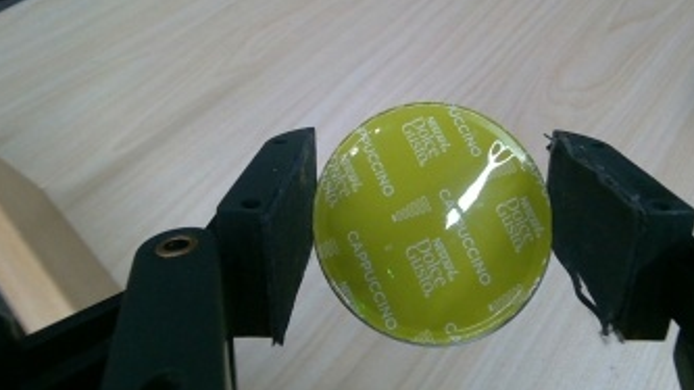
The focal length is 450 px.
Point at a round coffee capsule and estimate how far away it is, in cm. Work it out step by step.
Pixel: (434, 215)
Endpoints: (433, 105), (433, 345)
Apparent size = 345 - 105 = 240 px
Physical size ~ 5.1 cm
Distance = focal length * physical size / apparent size = 450 * 5.1 / 240 = 9.6 cm
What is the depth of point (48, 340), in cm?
6.0
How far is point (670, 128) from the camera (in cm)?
26.9
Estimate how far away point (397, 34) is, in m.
0.311
